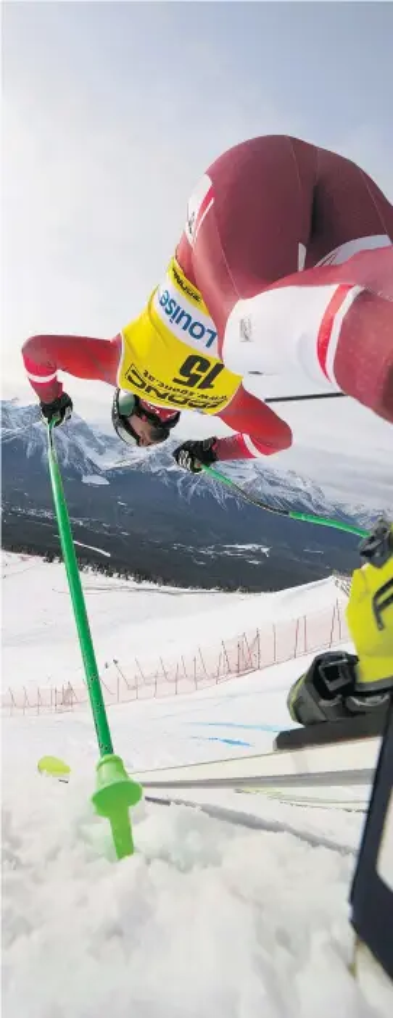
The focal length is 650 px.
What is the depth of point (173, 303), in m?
1.702
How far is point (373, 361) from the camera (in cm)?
73.8
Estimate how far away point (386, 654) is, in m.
0.832
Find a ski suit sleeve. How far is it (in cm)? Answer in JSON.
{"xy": [68, 361], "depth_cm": 214.0}
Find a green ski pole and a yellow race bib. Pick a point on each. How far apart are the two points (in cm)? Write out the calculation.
Green ski pole: at (109, 766), depth ≈ 130.6 cm
Yellow race bib: at (176, 351), depth ≈ 178.6 cm
Offset across the image ≈ 95.6 cm
Depth offset = 178.6 - 130.6 = 48.0 cm
Total distance = sqrt(offset across the image^2 + depth offset^2) = sqrt(95.6^2 + 48.0^2) = 107.0 cm
